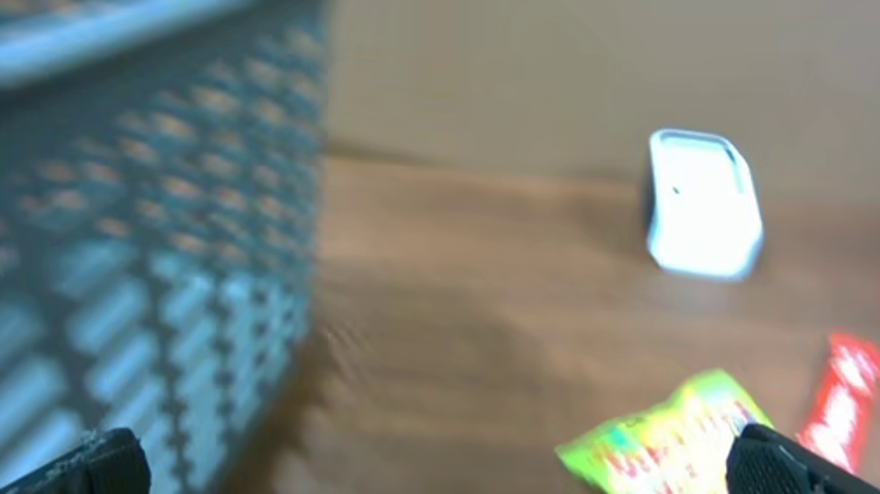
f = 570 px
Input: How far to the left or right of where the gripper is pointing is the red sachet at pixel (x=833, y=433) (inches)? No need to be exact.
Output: right by 11 in
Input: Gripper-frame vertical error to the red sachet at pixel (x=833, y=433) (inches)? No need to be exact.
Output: down by 8 in
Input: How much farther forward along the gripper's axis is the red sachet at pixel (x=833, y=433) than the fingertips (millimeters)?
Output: 229 mm
